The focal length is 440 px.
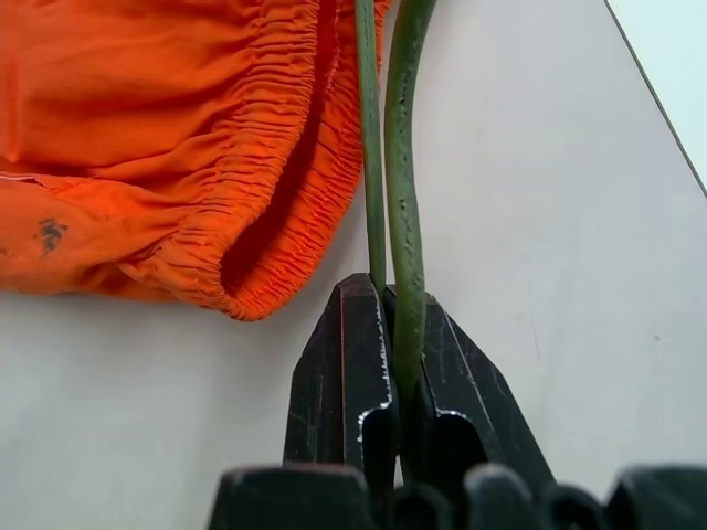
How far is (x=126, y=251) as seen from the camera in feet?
0.351

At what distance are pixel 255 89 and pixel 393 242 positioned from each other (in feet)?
0.248

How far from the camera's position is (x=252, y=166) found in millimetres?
112

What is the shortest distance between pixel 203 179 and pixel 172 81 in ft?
0.100

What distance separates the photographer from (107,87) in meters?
0.122

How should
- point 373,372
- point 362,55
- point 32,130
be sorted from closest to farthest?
point 373,372 → point 362,55 → point 32,130

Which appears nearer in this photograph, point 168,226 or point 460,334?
point 460,334

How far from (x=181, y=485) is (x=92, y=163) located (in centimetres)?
10.6

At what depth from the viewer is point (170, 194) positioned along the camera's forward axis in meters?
0.117

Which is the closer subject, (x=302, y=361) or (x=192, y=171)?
(x=302, y=361)

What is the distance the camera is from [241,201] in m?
0.109

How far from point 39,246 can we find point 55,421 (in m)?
0.066

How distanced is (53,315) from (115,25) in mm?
93

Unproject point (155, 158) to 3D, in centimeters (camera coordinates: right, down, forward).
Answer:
(-5.2, -2.9, 11.8)

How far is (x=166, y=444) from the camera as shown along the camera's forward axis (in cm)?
14.5

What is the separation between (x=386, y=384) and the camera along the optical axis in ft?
0.201

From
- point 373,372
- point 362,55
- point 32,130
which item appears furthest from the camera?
point 32,130

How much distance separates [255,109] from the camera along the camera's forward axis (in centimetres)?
11.7

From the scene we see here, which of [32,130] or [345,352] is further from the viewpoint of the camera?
[32,130]

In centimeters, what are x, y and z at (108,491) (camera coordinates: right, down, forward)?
(-7.8, 7.4, 14.0)

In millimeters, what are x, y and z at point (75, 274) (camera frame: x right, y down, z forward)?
(-69, 3, 110)

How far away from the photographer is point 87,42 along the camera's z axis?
0.408 ft
